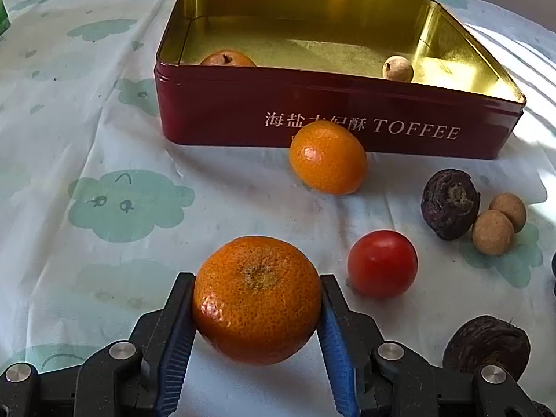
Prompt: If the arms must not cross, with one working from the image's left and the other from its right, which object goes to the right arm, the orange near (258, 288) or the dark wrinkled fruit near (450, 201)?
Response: The dark wrinkled fruit

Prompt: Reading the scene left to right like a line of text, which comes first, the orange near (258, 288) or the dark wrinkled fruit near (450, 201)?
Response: The orange

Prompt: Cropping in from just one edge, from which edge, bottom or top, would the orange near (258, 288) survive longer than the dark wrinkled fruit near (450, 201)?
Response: Top

